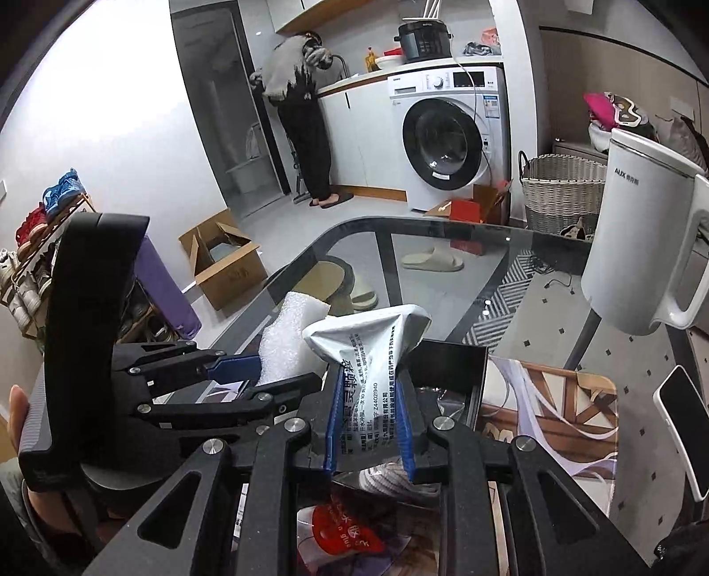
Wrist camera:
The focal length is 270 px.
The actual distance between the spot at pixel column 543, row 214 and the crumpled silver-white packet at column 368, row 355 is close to 1018 millimetres.
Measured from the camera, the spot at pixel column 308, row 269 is 500 millimetres away.
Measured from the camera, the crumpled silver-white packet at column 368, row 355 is 125 millimetres away.
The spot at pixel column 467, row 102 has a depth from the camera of 891 millimetres.
